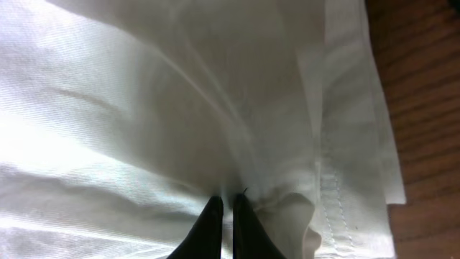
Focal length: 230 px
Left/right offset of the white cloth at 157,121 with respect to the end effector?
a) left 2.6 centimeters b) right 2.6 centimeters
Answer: a)
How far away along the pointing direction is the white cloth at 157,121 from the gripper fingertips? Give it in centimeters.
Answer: 0.8 centimeters.
